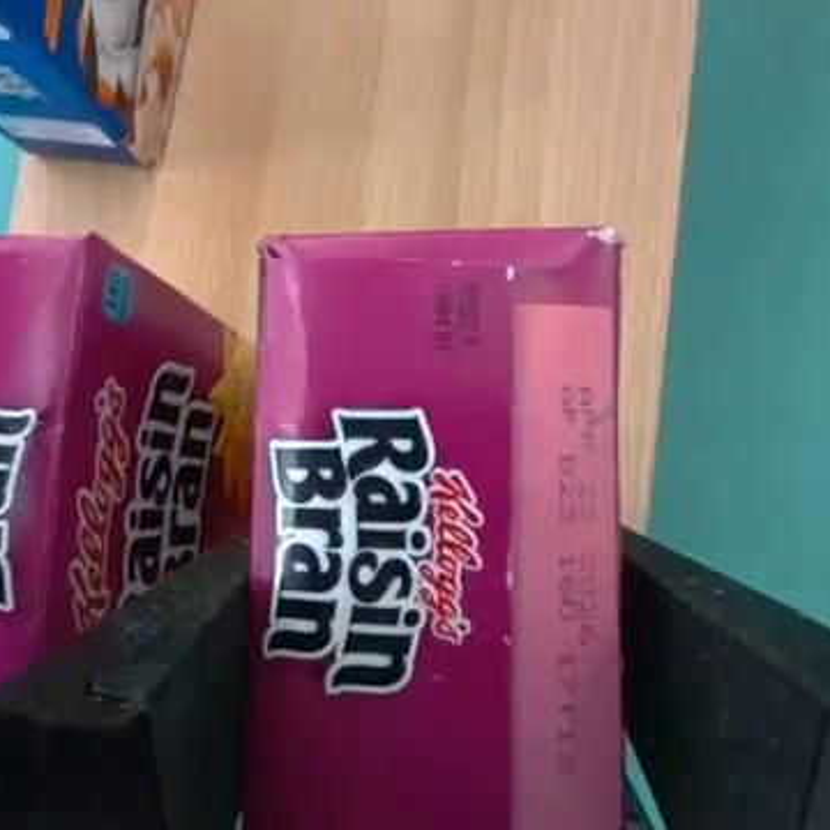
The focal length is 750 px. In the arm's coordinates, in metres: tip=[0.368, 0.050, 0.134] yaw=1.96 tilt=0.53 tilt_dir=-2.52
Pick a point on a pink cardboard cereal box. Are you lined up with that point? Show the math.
Pink cardboard cereal box: pixel (434, 699)
Going straight down, the gripper lands at: (435, 553)
Offset right in the picture ~ 0.001 m
Offset up in the picture ~ -0.016 m
Picture right, in the arm's axes = (cos(yaw), sin(yaw)) = (cos(1.96), sin(1.96)) = (-0.379, 0.925)
Picture up, in the arm's axes = (-sin(yaw), cos(yaw)) = (-0.925, -0.379)
Move = offset right * picture right + offset up * picture up = 0.001 * (-0.379, 0.925) + (-0.016) * (-0.925, -0.379) = (0.014, 0.007) m
Goal = tip + move = (0.368, 0.050) + (0.014, 0.007) = (0.382, 0.057) m
Distance to move = sqrt(0.014**2 + 0.007**2) = 0.016 m
Lined up (within 0.02 m)? 0.016 < 0.02, so yes
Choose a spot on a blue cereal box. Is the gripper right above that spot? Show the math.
Blue cereal box: pixel (61, 68)
Going straight down, the gripper lands at: (435, 553)
Offset right in the picture ~ -0.084 m
Offset up in the picture ~ 0.108 m
Picture right, in the arm's axes = (cos(yaw), sin(yaw)) = (cos(1.96), sin(1.96)) = (-0.379, 0.925)
Picture up, in the arm's axes = (-sin(yaw), cos(yaw)) = (-0.925, -0.379)
Move = offset right * picture right + offset up * picture up = -0.084 * (-0.379, 0.925) + 0.108 * (-0.925, -0.379) = (-0.068, -0.119) m
Goal = tip + move = (0.368, 0.050) + (-0.068, -0.119) = (0.300, -0.069) m
Distance to move = sqrt((-0.068)**2 + (-0.119)**2) = 0.137 m
Lined up (within 0.02 m)? 0.137 >= 0.02, so no
